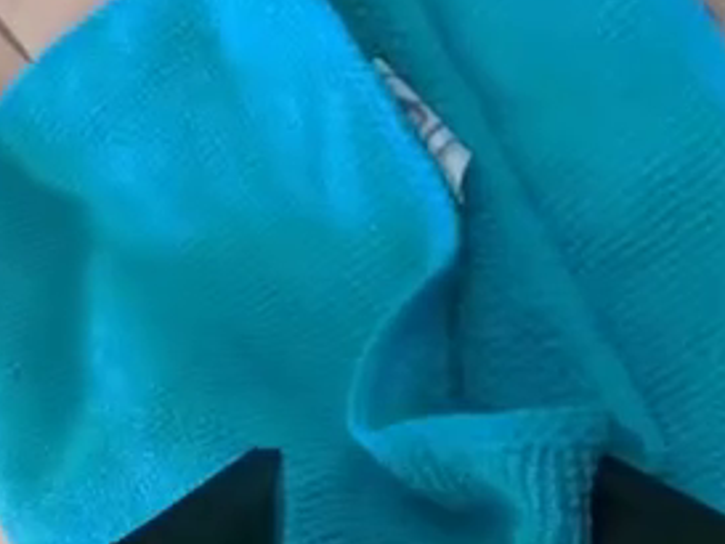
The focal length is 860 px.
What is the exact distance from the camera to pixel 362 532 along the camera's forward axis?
11.6 centimetres

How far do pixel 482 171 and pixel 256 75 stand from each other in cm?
4.3

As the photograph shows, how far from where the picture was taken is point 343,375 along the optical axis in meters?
0.135

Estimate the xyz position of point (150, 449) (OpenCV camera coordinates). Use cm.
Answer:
(-3.5, 2.9, 13.9)

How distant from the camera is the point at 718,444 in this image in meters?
0.116

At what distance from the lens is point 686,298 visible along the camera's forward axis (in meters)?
0.122

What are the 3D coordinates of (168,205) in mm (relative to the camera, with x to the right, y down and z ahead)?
(-35, -12, 158)

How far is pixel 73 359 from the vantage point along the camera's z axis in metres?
0.157

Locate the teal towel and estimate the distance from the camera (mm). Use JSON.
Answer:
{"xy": [556, 306], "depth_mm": 128}

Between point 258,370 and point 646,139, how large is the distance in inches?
2.73

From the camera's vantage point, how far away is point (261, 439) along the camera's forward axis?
13.2cm

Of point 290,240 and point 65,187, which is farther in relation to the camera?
point 65,187

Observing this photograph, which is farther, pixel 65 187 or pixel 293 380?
pixel 65 187

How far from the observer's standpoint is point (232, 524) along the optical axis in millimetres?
81

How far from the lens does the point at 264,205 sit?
14.9 centimetres

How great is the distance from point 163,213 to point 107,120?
0.070 feet

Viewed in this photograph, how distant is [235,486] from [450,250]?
0.054m

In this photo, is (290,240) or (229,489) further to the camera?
(290,240)
